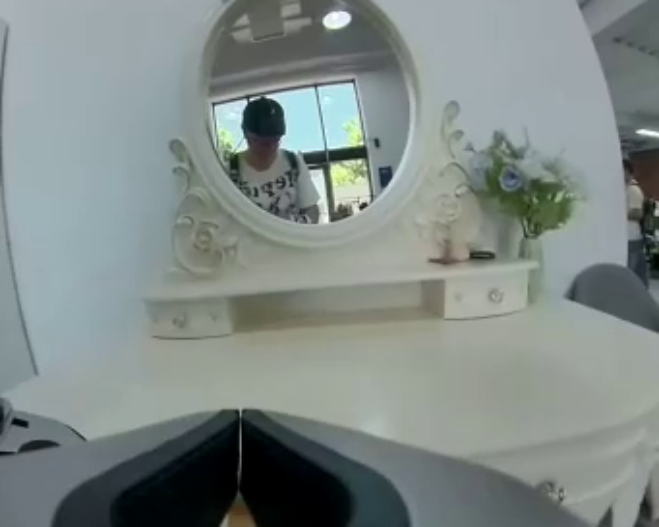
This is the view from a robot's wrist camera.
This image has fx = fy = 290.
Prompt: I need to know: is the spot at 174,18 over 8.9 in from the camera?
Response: Yes

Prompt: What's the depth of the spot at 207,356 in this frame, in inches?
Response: 16.3 in

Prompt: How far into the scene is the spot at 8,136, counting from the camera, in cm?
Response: 50.6 cm

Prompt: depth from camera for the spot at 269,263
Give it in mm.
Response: 591 mm

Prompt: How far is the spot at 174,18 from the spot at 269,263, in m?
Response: 0.646 m

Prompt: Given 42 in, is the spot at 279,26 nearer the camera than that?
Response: Yes

